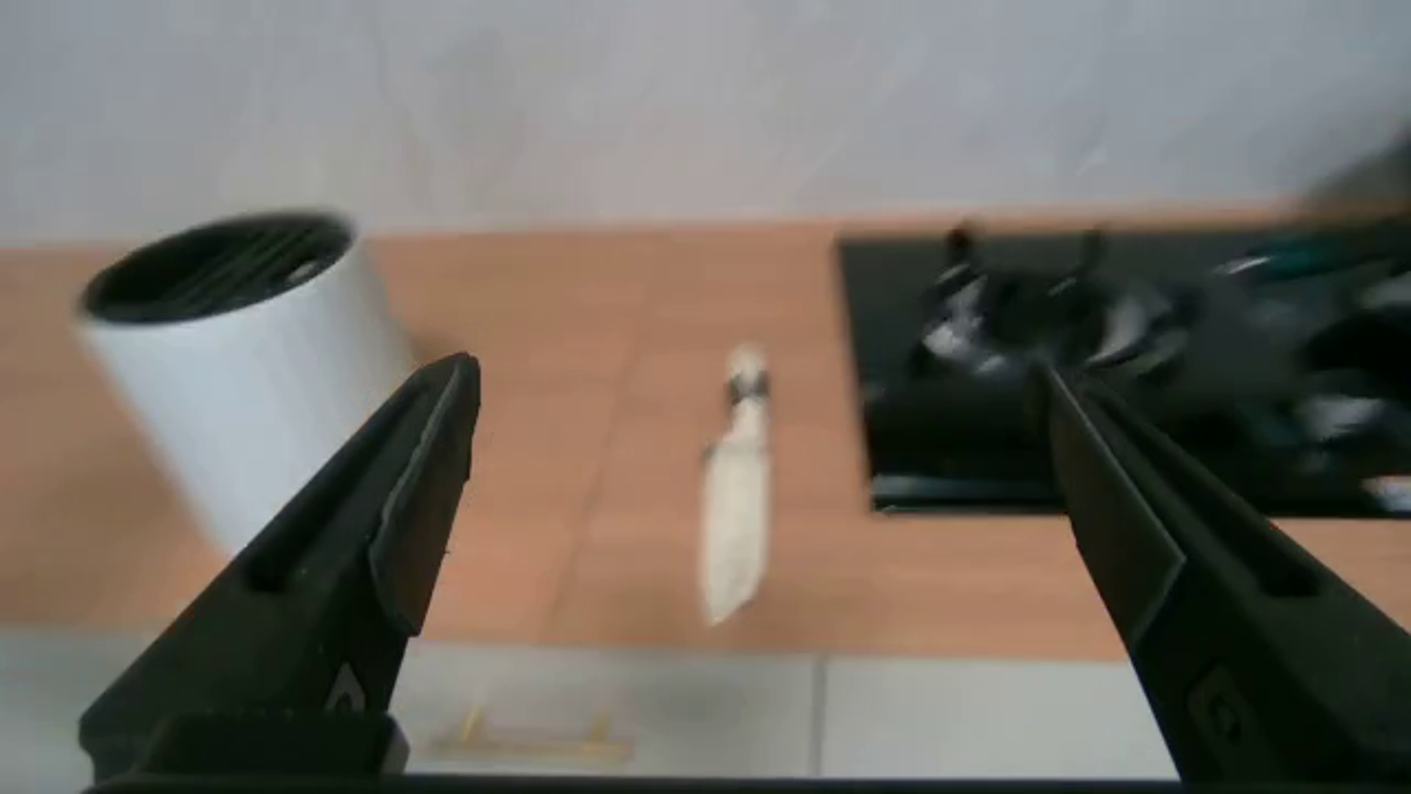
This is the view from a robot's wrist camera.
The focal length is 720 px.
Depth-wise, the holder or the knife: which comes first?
The holder, it seems.
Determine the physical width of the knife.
1.8 inches
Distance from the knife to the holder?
approx 11.3 inches
